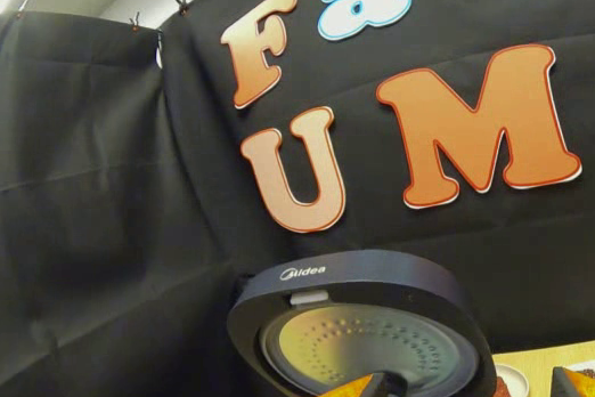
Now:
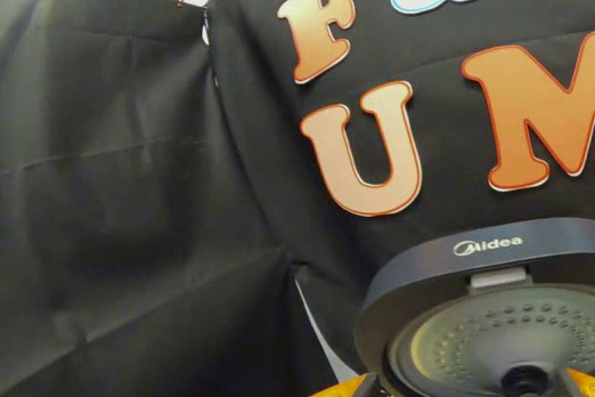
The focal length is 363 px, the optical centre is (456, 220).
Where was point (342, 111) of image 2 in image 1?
[275, 135]
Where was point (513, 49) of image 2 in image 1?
[424, 72]
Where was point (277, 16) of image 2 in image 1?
[220, 42]
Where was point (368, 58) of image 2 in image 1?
[297, 84]
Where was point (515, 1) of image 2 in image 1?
[430, 23]
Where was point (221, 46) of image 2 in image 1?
[172, 70]
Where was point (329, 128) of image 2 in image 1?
[265, 150]
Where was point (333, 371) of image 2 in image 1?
hidden
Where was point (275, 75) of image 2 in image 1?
[219, 99]
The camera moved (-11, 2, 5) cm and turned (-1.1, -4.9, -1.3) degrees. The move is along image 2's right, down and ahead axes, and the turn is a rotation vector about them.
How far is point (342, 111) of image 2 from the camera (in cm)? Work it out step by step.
Match in image 1: (275, 135)
Lens distortion: too large to triangulate
Depth ≈ 81.7 cm
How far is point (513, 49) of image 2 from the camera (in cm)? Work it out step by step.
Match in image 1: (424, 72)
Lens distortion: too large to triangulate
Depth ≈ 63.5 cm
